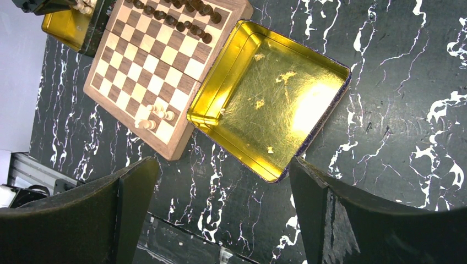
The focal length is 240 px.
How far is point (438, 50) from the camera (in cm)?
27.6
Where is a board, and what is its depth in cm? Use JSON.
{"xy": [153, 61], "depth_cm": 43.1}
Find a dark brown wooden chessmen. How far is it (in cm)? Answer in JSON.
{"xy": [216, 17], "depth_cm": 37.2}
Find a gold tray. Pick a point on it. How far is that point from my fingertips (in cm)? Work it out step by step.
Where the fingertips would meet: pixel (221, 162), depth ≈ 14.9 cm
Gold tray: pixel (273, 89), depth ≈ 35.6 cm
Forward = object depth − fingertip depth = 35.6 − 14.9 = 20.7 cm
Right of the fingertips ≈ 6.7 cm
Down from the fingertips ≈ -8.5 cm
Straight-line distance = √(forward² + right² + down²) = √(20.7² + 6.7² + (-8.5)²) = 23.4 cm
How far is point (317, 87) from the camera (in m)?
0.33
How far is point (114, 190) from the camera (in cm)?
9.6
